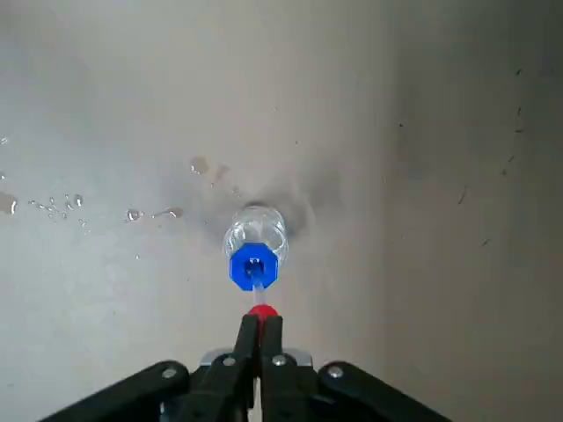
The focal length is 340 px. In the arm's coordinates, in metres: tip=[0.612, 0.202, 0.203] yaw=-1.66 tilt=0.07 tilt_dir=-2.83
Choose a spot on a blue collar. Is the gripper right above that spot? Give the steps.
Blue collar: pixel (255, 265)
Where the gripper would land: (267, 266)
Error right in the picture ≈ -0.009 m
Error up in the picture ≈ -0.001 m
Picture right, in the arm's axes = (cos(yaw), sin(yaw)) = (cos(-1.66), sin(-1.66)) = (-0.089, -0.996)
Picture up, in the arm's axes = (-sin(yaw), cos(yaw)) = (0.996, -0.089)
Move = error right × picture right + error up × picture up = -0.009 × (-0.089, -0.996) + (-0.001) × (0.996, -0.089) = (0.000, 0.009) m
Target = tip + move = (0.612, 0.202) + (0.000, 0.009) = (0.612, 0.211) m
Length of the move = √(0.000² + 0.009²) = 0.009 m
Lined up (within 0.02 m)? 0.009 < 0.02, so yes
